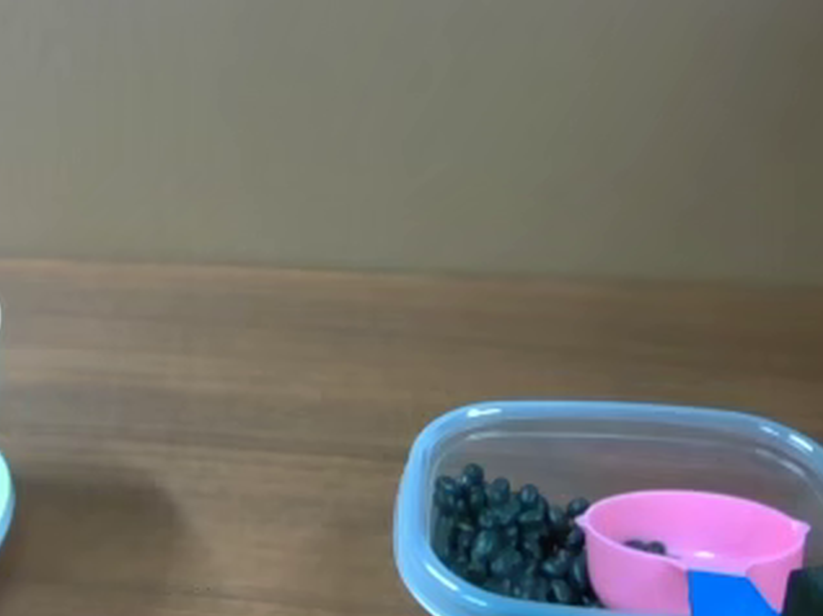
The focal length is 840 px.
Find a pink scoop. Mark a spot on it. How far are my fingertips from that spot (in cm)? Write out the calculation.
Where the fingertips would meet: pixel (393, 604), depth ≈ 9.5 cm
Pink scoop: pixel (728, 534), depth ≈ 31.6 cm
Ahead = object depth − fingertip depth = 31.6 − 9.5 = 22.1 cm
Right of the fingertips ≈ 12.6 cm
Down from the fingertips ≈ 5.5 cm
Total distance = √(ahead² + right² + down²) = √(22.1² + 12.6² + 5.5²) = 26.0 cm
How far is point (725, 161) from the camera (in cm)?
59.3
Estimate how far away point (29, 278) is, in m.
0.618
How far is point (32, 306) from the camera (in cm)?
57.8
